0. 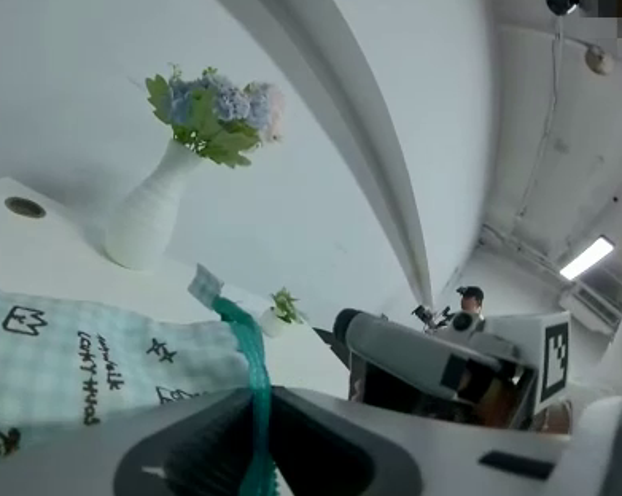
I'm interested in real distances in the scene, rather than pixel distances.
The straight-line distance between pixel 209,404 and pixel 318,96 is eighty-four centimetres.
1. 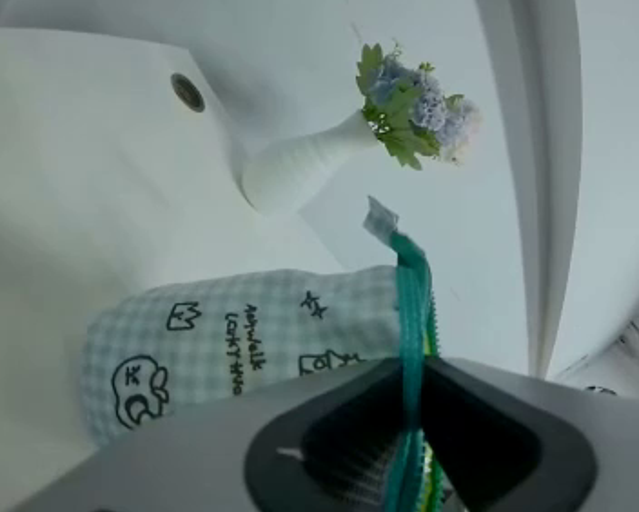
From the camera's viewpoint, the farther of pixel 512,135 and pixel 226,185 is pixel 512,135.
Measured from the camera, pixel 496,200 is seventy-three centimetres away.
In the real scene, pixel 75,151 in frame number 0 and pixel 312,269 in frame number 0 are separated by ninety-seven centimetres, point to point.
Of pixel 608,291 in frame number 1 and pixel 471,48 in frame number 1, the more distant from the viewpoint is pixel 608,291 in frame number 1.
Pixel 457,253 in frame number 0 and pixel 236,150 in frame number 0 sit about two hundred eighty-seven centimetres from each other.
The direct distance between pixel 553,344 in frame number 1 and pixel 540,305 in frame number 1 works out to forty-eight centimetres.
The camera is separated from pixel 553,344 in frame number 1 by one hundred forty-one centimetres.
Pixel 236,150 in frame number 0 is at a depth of thirty-four centimetres.
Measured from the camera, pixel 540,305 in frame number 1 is one hundred twenty-four centimetres away.
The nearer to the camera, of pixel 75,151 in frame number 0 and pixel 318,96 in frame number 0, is pixel 75,151 in frame number 0.
